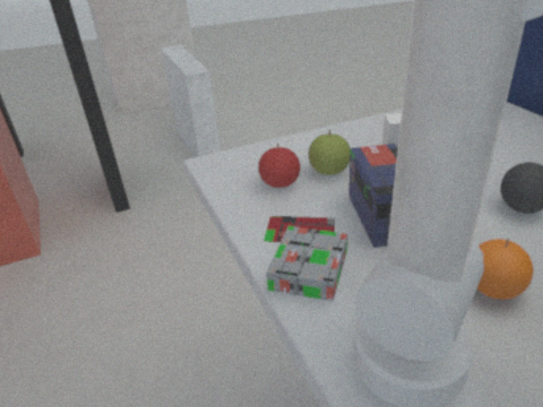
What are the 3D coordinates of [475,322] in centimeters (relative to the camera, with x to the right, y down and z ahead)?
(20.0, 11.7, 42.8)

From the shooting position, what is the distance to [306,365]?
0.409m

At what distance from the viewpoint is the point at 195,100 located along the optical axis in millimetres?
2004

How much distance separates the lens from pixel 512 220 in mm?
556

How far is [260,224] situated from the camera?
0.587 meters

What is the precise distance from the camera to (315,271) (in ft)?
1.531

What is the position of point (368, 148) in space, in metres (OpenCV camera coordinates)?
(0.127, -0.072, 0.581)

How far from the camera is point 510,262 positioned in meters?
0.417

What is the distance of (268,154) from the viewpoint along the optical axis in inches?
24.90

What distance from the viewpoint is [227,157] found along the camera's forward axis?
2.446 feet

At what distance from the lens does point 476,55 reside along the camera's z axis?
21.9 centimetres

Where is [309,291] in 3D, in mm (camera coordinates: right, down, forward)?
(40, 92, 469)
